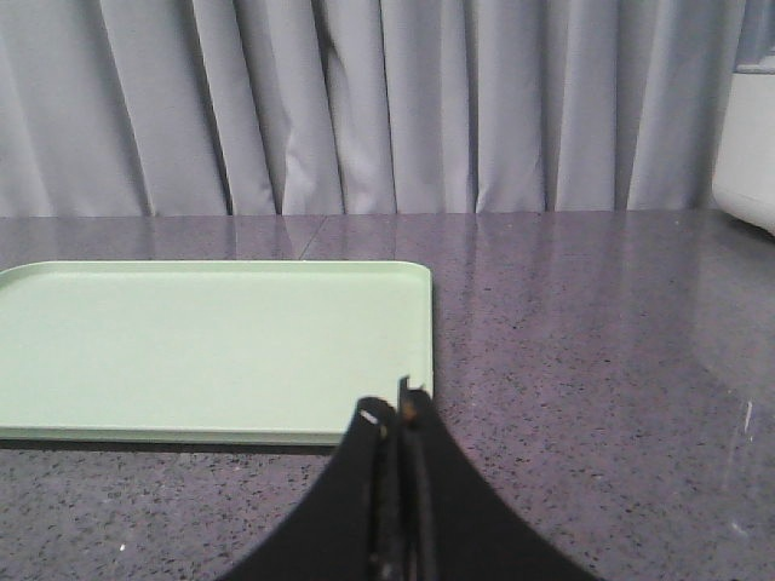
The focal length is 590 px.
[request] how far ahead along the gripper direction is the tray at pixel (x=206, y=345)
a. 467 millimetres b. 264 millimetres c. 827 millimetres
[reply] b.
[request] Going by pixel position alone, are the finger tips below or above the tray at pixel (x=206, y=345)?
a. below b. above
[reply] a.
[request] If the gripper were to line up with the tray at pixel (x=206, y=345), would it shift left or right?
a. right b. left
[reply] b.
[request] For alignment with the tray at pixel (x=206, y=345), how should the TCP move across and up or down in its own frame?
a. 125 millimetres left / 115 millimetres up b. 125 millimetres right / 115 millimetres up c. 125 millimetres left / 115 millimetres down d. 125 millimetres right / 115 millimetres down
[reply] c.
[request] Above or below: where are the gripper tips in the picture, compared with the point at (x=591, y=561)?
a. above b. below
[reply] a.
